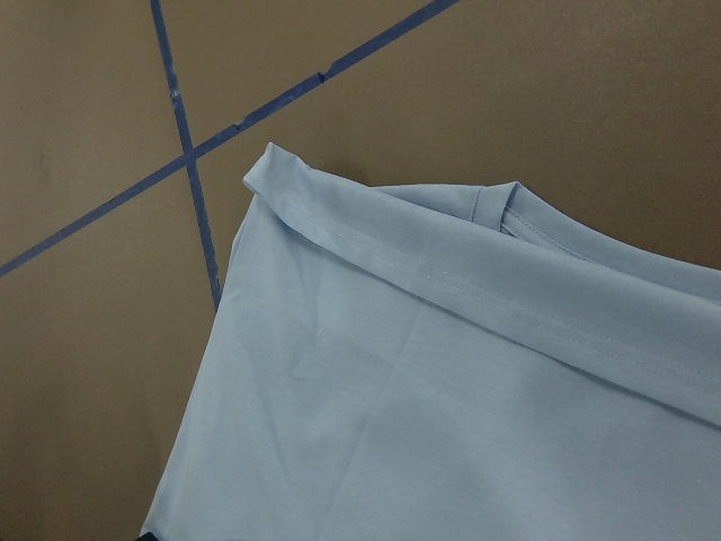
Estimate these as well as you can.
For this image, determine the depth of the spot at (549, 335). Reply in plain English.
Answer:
274mm, roughly.
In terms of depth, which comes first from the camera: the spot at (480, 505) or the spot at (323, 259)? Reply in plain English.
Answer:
the spot at (480, 505)
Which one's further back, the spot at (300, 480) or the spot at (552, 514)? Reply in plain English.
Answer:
The spot at (300, 480).
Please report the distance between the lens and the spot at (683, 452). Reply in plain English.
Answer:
I'd say 241mm.
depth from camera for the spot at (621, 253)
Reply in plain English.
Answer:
About 264mm from the camera.
